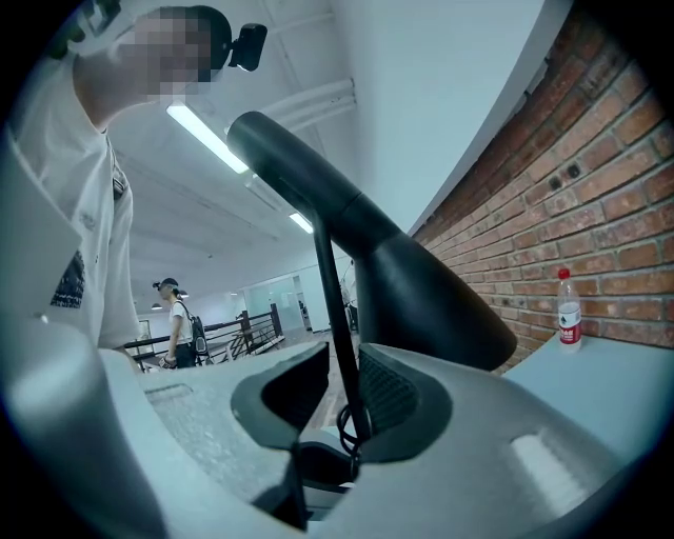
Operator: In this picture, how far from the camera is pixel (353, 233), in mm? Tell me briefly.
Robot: Pixel (353, 233) sits 120 millimetres from the camera.
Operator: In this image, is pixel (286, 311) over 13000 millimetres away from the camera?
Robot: No.
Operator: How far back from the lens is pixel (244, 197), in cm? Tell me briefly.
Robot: Pixel (244, 197) has a depth from the camera of 286.3 centimetres.
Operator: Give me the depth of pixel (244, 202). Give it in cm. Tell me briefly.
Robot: From where the picture was taken, pixel (244, 202) is about 302.3 centimetres away.
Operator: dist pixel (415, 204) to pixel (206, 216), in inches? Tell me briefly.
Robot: distance from pixel (415, 204) to pixel (206, 216) is roughly 159.0 inches
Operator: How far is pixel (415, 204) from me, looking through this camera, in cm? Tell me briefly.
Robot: In this image, the depth of pixel (415, 204) is roughly 92.7 centimetres.
